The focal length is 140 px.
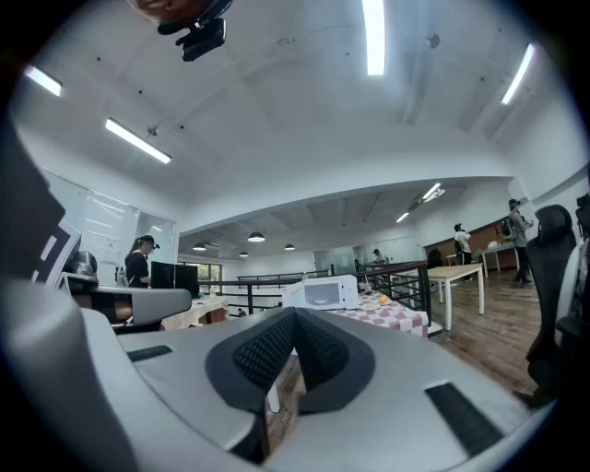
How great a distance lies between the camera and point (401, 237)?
473.4cm

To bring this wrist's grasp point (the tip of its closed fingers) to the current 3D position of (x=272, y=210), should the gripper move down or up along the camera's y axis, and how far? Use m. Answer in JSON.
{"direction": "up", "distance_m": 0.494}

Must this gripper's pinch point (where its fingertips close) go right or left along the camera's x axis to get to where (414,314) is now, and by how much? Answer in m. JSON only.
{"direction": "right", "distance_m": 0.719}

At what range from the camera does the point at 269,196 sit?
2330mm

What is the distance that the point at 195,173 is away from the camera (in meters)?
2.901

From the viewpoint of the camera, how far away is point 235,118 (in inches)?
75.58

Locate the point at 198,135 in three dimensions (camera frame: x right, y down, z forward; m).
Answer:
(-1.839, -1.929, 2.031)

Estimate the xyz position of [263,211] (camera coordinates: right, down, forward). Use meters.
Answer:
(-0.544, -0.427, 2.415)

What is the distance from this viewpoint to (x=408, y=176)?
1.692 m

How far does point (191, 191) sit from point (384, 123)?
4.760 meters

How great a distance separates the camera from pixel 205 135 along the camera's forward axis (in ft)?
6.761

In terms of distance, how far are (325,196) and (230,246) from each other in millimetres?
5444

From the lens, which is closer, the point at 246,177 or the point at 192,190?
the point at 246,177

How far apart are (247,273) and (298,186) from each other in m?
5.440

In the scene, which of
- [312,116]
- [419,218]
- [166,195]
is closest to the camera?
[312,116]

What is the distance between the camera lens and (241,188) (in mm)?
2585

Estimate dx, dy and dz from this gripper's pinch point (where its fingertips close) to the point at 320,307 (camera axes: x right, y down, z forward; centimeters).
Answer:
(22.4, 53.5, 94.5)

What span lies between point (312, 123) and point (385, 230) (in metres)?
4.706

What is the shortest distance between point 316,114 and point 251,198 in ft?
6.446

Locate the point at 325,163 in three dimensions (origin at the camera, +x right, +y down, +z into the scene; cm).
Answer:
(53.8, -120.9, 214.8)

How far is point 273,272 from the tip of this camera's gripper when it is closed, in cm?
623.8

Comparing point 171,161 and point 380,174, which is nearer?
point 380,174

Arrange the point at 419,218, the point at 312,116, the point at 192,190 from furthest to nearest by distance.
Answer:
1. the point at 419,218
2. the point at 192,190
3. the point at 312,116

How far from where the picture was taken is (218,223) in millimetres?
2669

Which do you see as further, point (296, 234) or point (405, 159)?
point (296, 234)

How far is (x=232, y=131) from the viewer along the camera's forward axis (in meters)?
2.154

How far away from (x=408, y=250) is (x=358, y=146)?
4.694 metres
